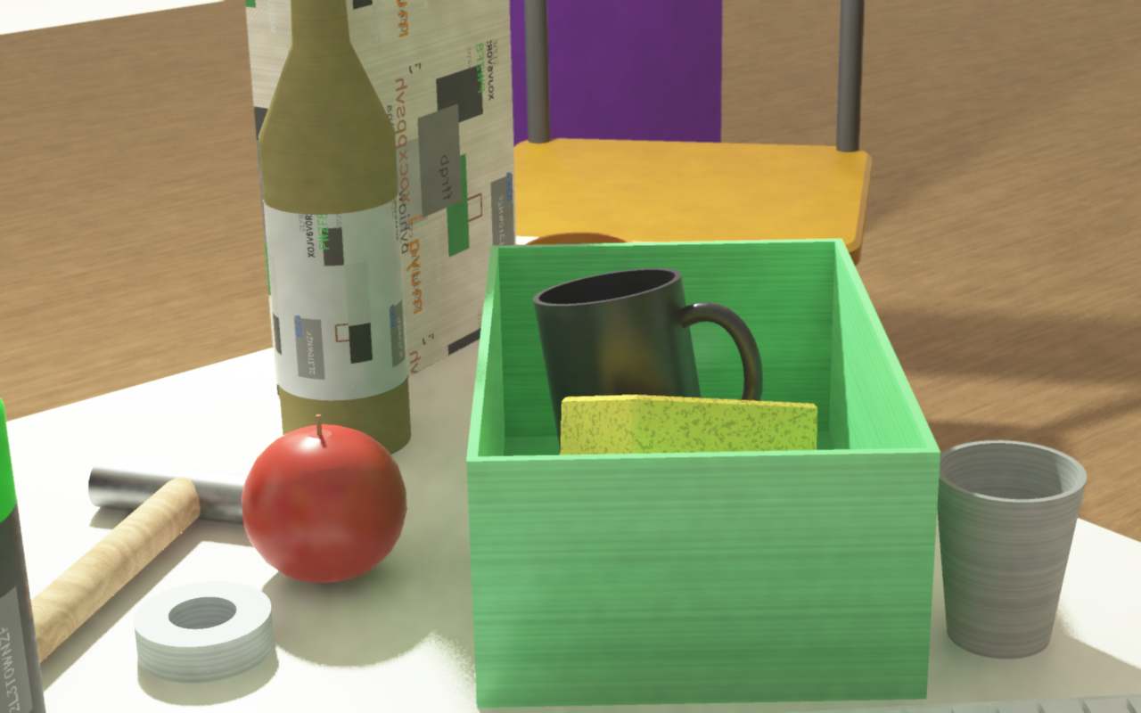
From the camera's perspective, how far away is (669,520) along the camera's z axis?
81.2 cm

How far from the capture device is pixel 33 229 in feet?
11.925

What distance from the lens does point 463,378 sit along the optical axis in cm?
121.7

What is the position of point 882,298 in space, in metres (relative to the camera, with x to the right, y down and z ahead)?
(0.520, -0.098, 3.173)

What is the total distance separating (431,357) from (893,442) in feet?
1.392

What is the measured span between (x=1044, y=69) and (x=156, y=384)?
3903 mm

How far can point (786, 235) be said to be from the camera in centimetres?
197.7

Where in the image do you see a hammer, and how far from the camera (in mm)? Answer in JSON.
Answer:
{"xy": [134, 539], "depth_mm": 958}

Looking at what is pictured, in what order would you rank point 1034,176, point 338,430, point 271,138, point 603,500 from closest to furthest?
point 603,500 < point 338,430 < point 271,138 < point 1034,176

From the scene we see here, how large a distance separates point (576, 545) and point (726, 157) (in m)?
1.502

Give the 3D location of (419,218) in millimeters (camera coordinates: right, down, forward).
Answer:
(-95, -87, 1199)

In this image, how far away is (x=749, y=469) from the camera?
80.4cm

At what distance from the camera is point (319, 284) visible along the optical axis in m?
1.056

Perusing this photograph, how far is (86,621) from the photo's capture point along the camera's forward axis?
3.037 feet

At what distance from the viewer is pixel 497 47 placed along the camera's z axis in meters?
1.239

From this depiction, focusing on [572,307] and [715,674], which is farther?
[572,307]

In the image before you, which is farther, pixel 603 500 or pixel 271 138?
pixel 271 138

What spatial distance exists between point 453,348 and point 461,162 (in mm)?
124
